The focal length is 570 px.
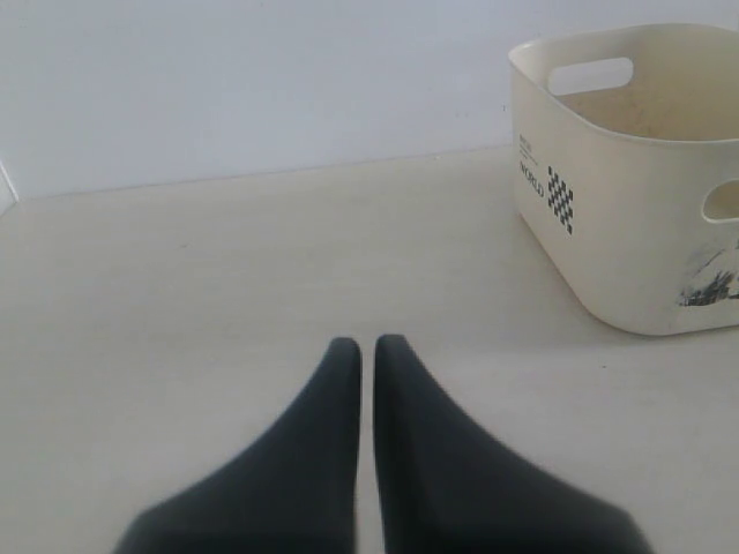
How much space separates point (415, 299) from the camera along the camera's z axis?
0.450 meters

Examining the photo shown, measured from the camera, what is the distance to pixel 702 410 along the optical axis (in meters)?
0.334

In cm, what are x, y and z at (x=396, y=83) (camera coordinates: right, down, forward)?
(3.3, -18.8, 63.8)

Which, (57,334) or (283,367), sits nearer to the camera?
(283,367)

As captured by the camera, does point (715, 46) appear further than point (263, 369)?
Yes

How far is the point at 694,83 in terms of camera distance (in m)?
0.494

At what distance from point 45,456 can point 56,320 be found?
0.153 meters

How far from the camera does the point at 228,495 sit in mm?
61

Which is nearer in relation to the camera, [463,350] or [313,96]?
[463,350]

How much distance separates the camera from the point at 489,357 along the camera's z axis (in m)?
0.387

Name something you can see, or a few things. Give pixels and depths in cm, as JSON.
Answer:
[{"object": "bare table", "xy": [208, 267], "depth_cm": 52.8}]

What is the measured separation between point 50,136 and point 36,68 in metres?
0.079

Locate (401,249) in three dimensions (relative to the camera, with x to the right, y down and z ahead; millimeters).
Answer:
(31, -1, 515)

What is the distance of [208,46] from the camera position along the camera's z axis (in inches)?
24.07

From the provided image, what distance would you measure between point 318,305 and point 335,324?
0.031 meters

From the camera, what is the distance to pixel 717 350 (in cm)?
37.1

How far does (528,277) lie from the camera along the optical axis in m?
0.457

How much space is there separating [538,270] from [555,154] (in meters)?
0.107
